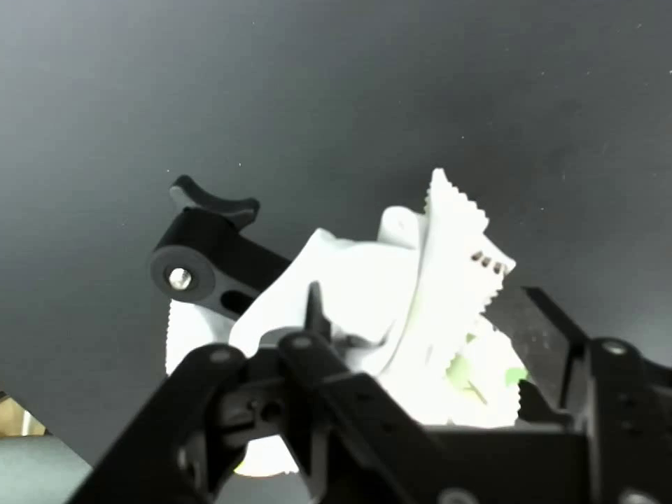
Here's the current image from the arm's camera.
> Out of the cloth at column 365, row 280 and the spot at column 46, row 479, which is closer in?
The closer one is the cloth at column 365, row 280.
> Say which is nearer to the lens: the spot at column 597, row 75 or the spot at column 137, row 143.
The spot at column 597, row 75 is nearer the lens.
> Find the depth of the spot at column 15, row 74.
Maybe 384 mm.
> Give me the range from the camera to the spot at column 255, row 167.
The camera is 409 mm from the spot at column 255, row 167.
